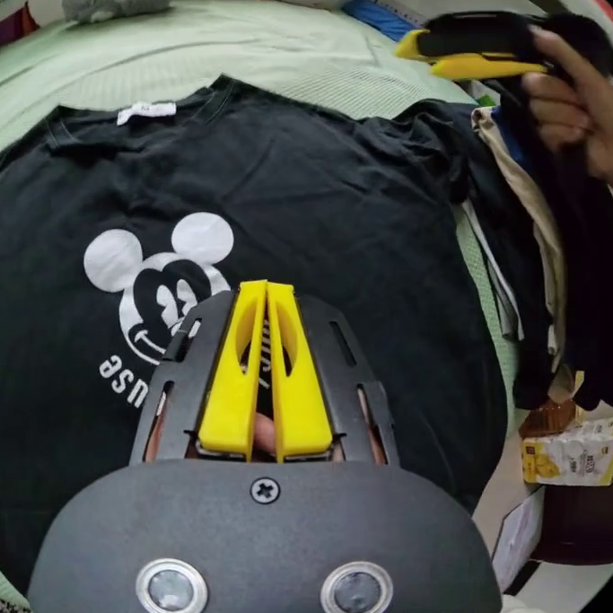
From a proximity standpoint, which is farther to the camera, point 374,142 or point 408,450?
point 374,142

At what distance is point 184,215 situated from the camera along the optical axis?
188 mm

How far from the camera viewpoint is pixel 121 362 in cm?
14.4

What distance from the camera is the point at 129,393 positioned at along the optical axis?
14.1 centimetres

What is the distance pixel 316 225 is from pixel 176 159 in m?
0.150

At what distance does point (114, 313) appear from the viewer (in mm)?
149

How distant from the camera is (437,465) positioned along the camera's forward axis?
0.657 ft

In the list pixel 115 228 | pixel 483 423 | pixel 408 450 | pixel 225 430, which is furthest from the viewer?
pixel 483 423

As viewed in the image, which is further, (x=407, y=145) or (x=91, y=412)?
(x=407, y=145)

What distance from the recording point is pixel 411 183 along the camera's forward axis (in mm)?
268

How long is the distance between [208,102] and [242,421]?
0.326m

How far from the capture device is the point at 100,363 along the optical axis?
137 mm

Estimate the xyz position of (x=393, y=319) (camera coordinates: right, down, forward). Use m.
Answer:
(0.078, 0.011, 0.222)

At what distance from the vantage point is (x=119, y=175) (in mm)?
168

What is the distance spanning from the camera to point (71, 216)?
14.6cm

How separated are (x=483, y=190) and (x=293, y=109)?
0.880ft

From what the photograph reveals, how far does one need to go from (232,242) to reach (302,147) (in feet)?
0.484

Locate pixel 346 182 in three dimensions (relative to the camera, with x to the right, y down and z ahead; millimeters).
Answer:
(46, -131, 252)

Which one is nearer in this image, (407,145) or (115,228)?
(115,228)

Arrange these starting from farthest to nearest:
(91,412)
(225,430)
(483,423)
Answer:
(483,423), (91,412), (225,430)

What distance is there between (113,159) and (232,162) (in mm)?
119

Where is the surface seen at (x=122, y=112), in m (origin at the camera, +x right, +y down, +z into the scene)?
(-0.199, -0.221, 0.183)

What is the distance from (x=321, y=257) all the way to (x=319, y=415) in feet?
0.542
